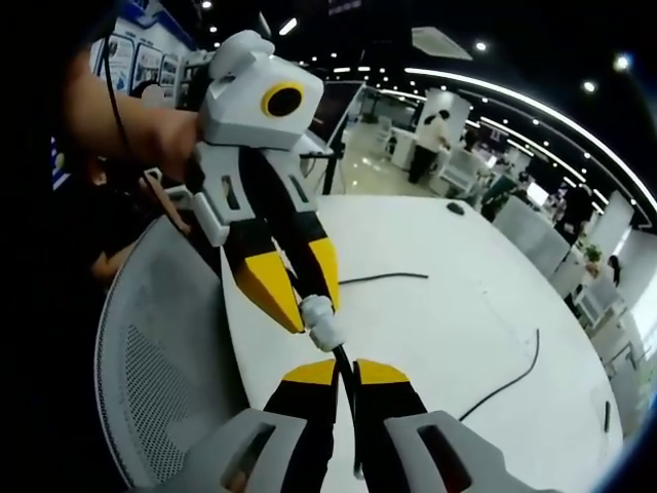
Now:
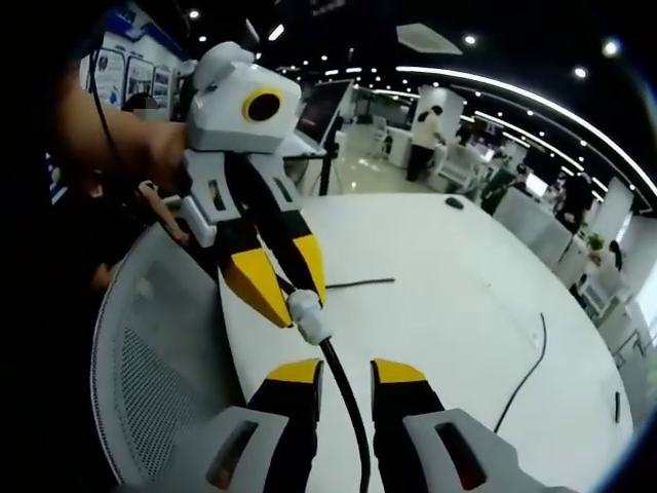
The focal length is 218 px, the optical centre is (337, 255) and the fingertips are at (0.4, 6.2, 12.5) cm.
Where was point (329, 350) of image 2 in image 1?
[342, 356]
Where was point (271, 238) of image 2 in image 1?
[285, 240]
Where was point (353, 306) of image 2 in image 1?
[354, 306]
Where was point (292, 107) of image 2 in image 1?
[313, 103]
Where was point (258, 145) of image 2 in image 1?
[275, 141]
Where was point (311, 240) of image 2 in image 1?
[326, 244]
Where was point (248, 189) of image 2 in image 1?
[263, 187]
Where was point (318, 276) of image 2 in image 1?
[332, 282]
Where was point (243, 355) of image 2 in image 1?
[245, 353]
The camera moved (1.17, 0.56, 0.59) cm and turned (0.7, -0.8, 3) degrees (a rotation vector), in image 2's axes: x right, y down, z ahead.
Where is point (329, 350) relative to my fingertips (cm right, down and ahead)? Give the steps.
In image 1: (342, 356)
Lens distortion: small
With the camera's turn undone = (342, 356) rotated by (-0.7, 0.8, -3) degrees = (350, 359)
Parallax in x = 350 - 329 = 21 px
Pixels from centre = 350 - 337 = 13 px
Depth = (focal length × move right - pixels from centre × move ahead) / parallax = (218 × 1.17 - 13 × 0.59) / 21 = (255.06 - 7.67) / 21 = 247.39 / 21 = 11.8 cm
Right of the camera ≈ -0.5 cm
Down from the camera ≈ 5.4 cm
From the fingertips = (right, down, depth) - fingertips = (-0.5, 5.4, 11.8) - (0.4, 6.2, 12.5) = (-0.9, -0.8, -0.7) cm
Would closing now pinch that exact spot? yes
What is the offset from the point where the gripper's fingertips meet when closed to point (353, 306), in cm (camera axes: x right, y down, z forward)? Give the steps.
In image 1: (354, 306)
Lens distortion: small
With the camera's turn undone = (354, 306) rotated by (-0.7, 0.8, -3) degrees = (360, 308)
Parallax in x = 360 - 353 = 7 px, too small to triangulate
Depth ≈ 38.2 cm
Right of the camera ≈ 2.8 cm
Down from the camera ≈ 9.1 cm
From the fingertips = (right, down, depth) - fingertips = (2.8, 9.1, 38.2) - (0.4, 6.2, 12.5) = (2.4, 2.9, 25.7) cm
Would closing now pinch that exact spot? no
